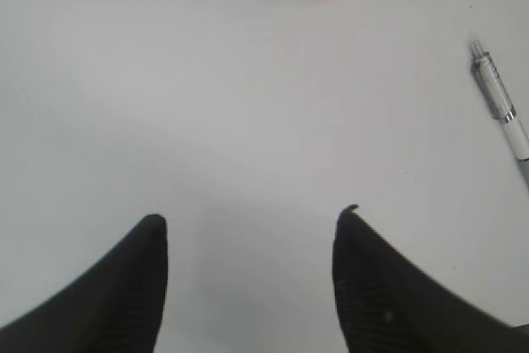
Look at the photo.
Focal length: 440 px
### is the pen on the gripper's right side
yep

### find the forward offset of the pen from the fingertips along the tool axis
8.4 inches

